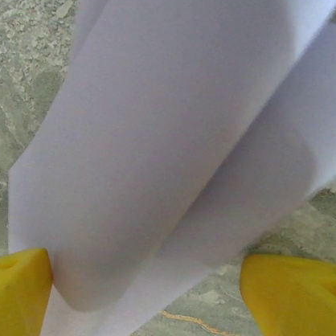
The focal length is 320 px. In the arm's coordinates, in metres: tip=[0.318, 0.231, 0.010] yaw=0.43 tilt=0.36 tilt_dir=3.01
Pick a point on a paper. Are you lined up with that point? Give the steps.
Paper: at (191, 111)
Spot straight below the gripper: (156, 260)
Offset right in the image ≈ 0.011 m
Offset up in the image ≈ 0.046 m
Image right, in the arm's axes = (cos(yaw), sin(yaw)) = (cos(0.43), sin(0.43)) = (0.909, 0.417)
Image up, in the arm's axes = (-sin(yaw), cos(yaw)) = (-0.417, 0.909)
Move = offset right * image right + offset up * image up = 0.011 * (0.909, 0.417) + 0.046 * (-0.417, 0.909) = (-0.009, 0.046) m
Target = tip + move = (0.318, 0.231) + (-0.009, 0.046) = (0.309, 0.277) m
Length of the move = sqrt((-0.009)^2 + 0.046^2) = 0.047 m
Lined up (within 0.02 m)? 0.047 >= 0.02, so no
